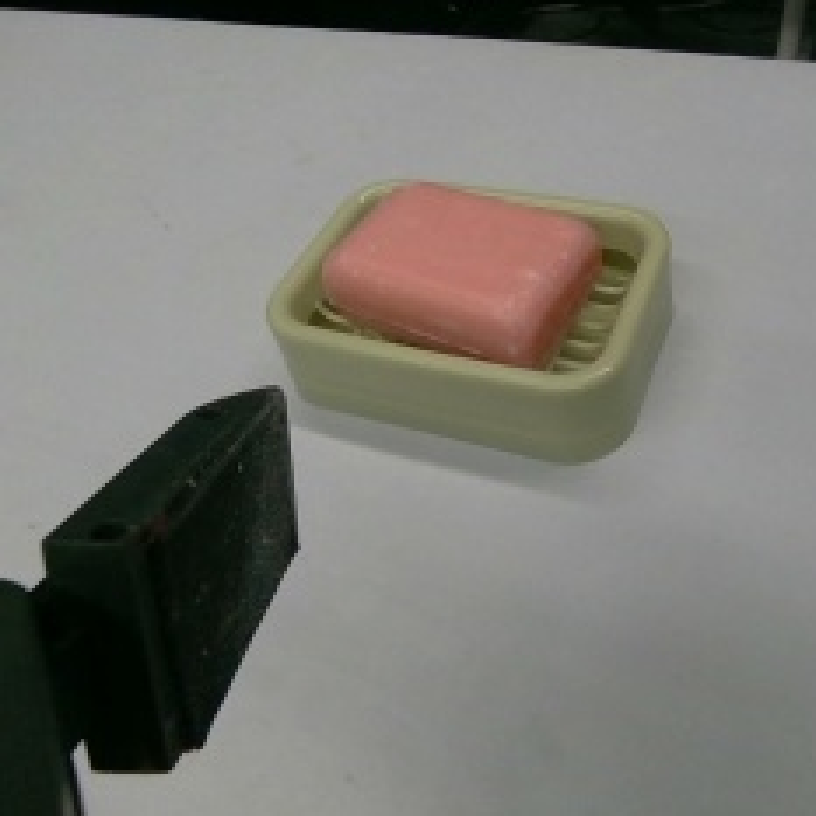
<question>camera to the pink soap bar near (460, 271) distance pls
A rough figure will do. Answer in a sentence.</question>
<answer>The distance between the lens and the pink soap bar near (460, 271) is 9 inches.</answer>
